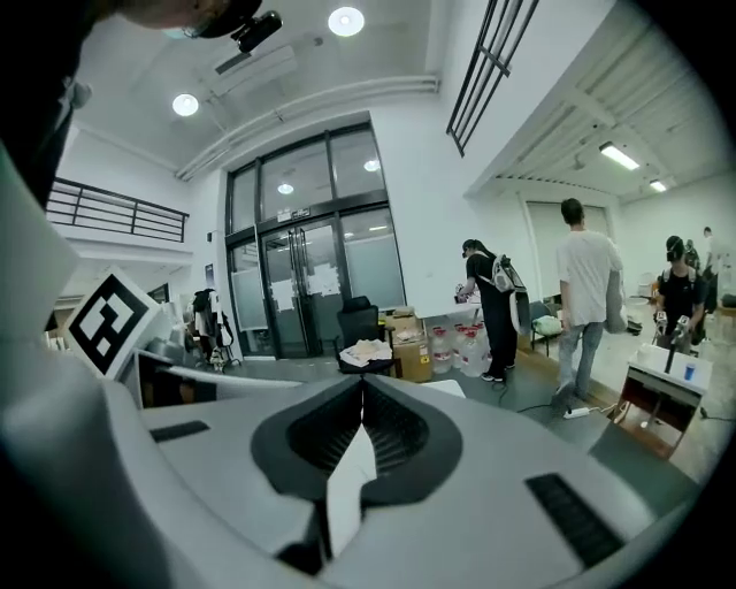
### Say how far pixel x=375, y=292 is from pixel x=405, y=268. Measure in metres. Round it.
0.6

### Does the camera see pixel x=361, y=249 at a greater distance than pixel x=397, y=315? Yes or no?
yes

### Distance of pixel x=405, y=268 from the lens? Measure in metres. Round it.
2.5

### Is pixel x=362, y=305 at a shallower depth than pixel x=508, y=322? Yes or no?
no

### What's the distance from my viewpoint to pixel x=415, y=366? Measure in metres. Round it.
1.8

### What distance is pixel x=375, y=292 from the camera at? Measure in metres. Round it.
2.8

